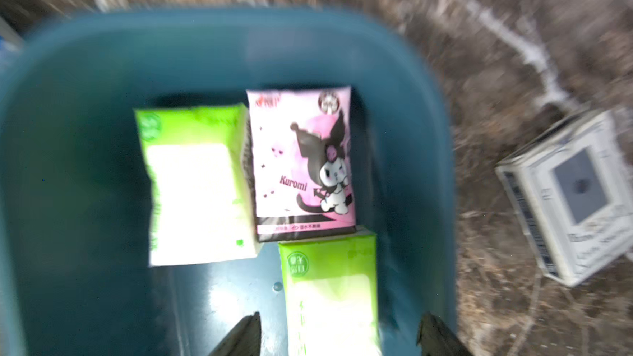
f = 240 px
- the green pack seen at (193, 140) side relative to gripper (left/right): Left.
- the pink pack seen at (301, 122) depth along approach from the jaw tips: 6 cm.
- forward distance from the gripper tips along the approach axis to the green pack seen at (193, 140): 5 cm.
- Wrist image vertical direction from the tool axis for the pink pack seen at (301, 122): Up.
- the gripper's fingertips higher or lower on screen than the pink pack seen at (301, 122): Lower.
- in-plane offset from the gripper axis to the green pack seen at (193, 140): Left by 7 cm, then up by 6 cm.
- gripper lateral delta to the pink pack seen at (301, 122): Left by 2 cm.
